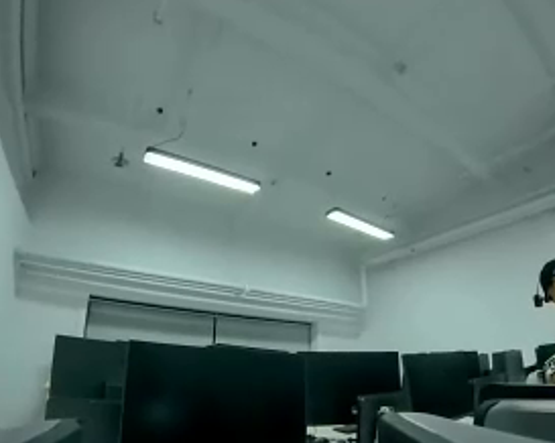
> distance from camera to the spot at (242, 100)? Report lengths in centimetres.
298.5 cm, roughly.
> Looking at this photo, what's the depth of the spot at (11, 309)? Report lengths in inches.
104.8 in from the camera.
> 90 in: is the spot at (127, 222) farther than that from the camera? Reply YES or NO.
YES
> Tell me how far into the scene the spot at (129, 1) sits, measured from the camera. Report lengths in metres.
It's 2.003 m away.
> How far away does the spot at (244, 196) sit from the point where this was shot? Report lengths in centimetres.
The depth is 427.5 cm.
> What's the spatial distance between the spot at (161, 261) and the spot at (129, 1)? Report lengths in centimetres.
Just about 286.6 cm.
